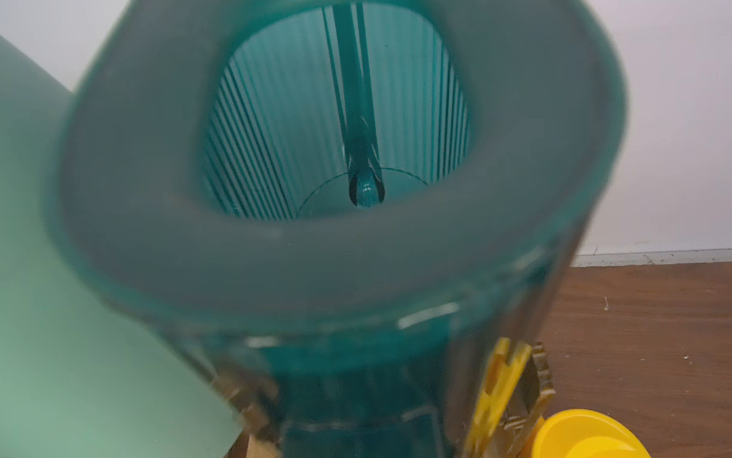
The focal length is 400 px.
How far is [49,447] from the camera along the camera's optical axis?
127 mm

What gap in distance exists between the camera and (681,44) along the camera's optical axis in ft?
1.218

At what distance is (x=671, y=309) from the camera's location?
500 mm

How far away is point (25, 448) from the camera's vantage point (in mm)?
124

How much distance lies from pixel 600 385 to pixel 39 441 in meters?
0.511

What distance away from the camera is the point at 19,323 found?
0.108 metres

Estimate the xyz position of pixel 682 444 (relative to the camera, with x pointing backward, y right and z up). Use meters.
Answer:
(-0.405, 0.327, -0.210)

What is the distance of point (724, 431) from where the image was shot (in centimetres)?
40.8

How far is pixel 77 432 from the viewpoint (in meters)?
0.129

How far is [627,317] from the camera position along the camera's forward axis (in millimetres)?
500

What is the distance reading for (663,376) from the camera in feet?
1.480

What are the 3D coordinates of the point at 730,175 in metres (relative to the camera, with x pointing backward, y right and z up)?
(-0.477, 0.415, 0.053)

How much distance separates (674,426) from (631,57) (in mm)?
351

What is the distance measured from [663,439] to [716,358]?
0.397ft

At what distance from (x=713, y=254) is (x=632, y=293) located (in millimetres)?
130

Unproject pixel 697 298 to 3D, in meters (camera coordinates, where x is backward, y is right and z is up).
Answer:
(-0.506, 0.412, -0.083)
